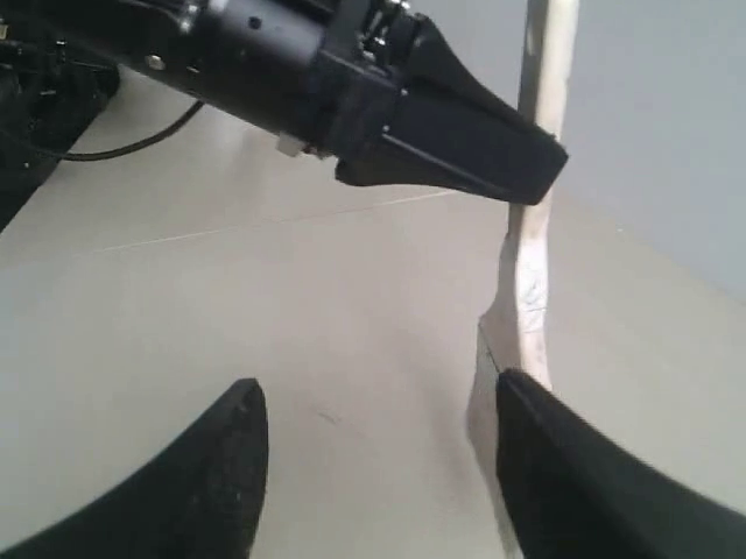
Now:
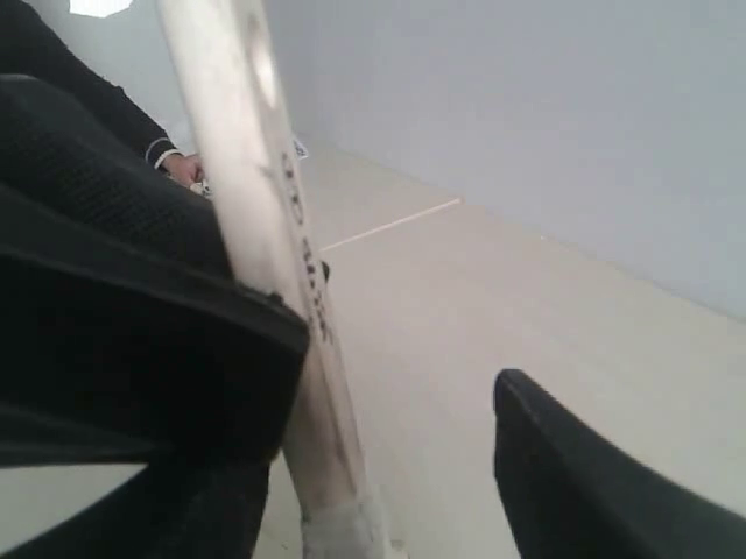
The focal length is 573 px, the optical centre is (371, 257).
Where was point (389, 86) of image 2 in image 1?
[491, 52]
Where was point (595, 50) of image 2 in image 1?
[730, 61]
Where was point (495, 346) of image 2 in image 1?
[571, 322]
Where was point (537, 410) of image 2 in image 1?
on the gripper
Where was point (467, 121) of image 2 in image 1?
[570, 103]
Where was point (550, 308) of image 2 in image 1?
[627, 297]
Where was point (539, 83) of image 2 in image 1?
[660, 80]
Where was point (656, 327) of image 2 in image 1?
[729, 334]
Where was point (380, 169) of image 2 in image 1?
hidden
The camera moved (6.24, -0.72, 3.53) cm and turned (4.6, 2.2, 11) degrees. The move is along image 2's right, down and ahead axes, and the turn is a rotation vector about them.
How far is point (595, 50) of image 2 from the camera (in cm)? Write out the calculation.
Same point in image 1: (730, 61)
Lens distortion: small
Corrected for the turn = (730, 61) rotated by (-4.6, -2.2, -11) degrees = (654, 55)
Shift in x = 654 − 595 = 59 px
Pixels from centre = 654 − 371 = 283 px
Depth = (focal length × move right − pixels from centre × move ahead) / shift = (573 × 6.24 − 283 × 3.53) / 59 = (3575.52 − 998.99) / 59 = 2576.53 / 59 = 43.7 cm
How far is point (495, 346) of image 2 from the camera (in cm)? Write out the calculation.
Same point in image 1: (571, 322)
Lens distortion: small
Corrected for the turn = (571, 322) rotated by (-4.6, -2.2, -11) degrees = (562, 330)
Shift in x = 562 − 495 = 67 px
Pixels from centre = 562 − 371 = 191 px
Depth = (focal length × move right − pixels from centre × move ahead) / shift = (573 × 6.24 − 191 × 3.53) / 67 = (3575.52 − 674.23) / 67 = 2901.29 / 67 = 43.3 cm
